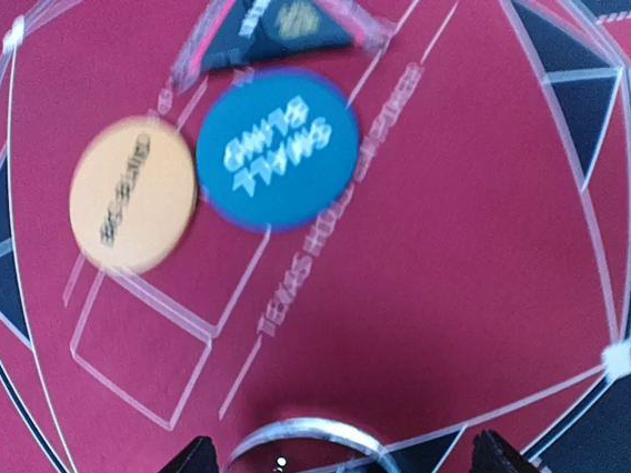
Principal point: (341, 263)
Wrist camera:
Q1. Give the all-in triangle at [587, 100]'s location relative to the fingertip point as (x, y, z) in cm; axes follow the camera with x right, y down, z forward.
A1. (8.6, -11.0, 1.6)

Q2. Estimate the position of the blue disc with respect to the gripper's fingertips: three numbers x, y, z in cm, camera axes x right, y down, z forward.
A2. (-2.0, -8.7, 1.3)

